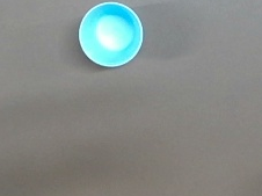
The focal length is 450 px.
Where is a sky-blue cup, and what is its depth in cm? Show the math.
Position in the image: (110, 34)
Edges: (87, 11), (133, 57)
Size in pixels = √((133 - 87)² + (57 - 11)²) = 65 px
Actual size ≈ 8.3 cm
Distance from the camera = focal length × actual size / size in pixels = 450 × 8.3 / 65 = 57.5 cm
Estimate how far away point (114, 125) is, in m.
0.643
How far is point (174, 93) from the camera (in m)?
0.632
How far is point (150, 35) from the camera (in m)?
0.618
